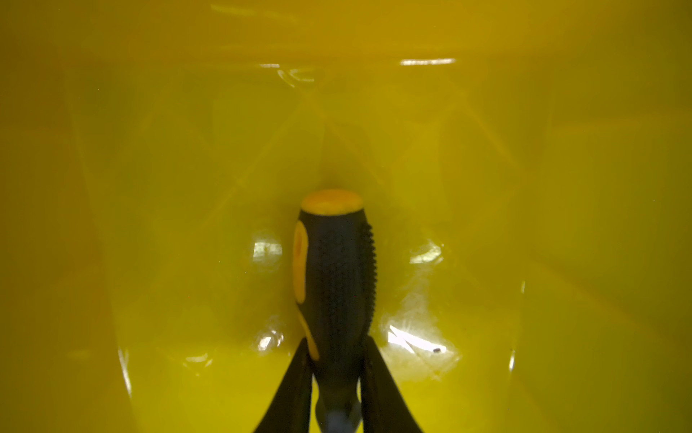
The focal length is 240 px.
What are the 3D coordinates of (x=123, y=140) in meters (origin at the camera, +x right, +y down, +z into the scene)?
(-0.073, -0.023, 0.082)

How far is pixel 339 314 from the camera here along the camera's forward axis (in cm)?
7.2

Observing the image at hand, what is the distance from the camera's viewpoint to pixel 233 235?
0.299ft

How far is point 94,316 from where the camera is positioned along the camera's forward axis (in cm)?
8.2

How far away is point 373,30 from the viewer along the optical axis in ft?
0.22

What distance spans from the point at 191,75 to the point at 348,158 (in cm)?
5.6

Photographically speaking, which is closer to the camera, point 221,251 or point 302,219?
point 302,219

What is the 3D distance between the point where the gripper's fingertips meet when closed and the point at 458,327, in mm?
51

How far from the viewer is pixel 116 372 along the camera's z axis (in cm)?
9.4

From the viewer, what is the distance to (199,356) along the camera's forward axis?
0.10 meters

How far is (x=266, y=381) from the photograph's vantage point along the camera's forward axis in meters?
0.11

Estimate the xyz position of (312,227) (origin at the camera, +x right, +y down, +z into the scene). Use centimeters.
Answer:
(-0.8, 0.4, 6.9)

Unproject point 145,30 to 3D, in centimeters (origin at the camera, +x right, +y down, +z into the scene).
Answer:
(-5.3, -4.6, 6.6)

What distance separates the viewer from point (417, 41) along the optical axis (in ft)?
0.23

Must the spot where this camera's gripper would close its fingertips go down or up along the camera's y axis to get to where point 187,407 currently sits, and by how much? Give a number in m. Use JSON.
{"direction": "down", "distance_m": 0.032}

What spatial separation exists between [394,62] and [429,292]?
78 mm

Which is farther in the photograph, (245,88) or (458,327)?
(458,327)

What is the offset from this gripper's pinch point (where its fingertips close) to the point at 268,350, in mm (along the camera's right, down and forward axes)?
(-29, 4, 9)

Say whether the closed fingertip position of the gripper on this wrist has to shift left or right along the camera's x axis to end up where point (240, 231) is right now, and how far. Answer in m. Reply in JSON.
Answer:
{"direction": "left", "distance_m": 0.036}

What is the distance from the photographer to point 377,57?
75 millimetres

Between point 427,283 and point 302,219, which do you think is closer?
point 302,219

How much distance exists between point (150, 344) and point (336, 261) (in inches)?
3.66

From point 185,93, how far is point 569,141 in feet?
0.39

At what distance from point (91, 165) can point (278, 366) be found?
9.8 centimetres

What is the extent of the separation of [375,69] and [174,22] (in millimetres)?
57
